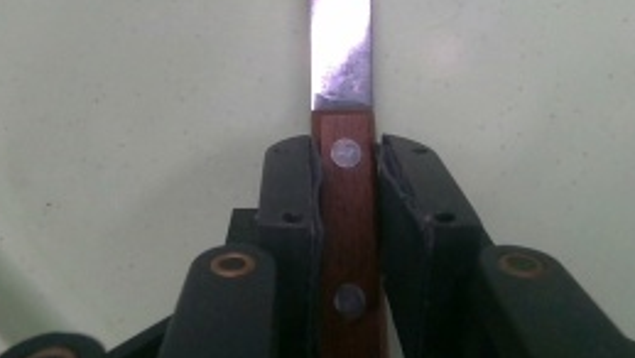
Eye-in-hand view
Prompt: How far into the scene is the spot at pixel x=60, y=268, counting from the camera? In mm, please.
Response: ~111mm

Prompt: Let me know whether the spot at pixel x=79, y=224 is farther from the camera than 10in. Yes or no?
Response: no

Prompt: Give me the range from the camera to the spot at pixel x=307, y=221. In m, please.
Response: ~0.075m

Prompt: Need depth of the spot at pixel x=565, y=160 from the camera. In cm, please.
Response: ~11.9cm

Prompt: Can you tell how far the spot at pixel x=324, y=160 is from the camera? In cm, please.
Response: ~9.4cm

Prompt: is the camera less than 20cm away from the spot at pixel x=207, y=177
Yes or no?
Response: yes

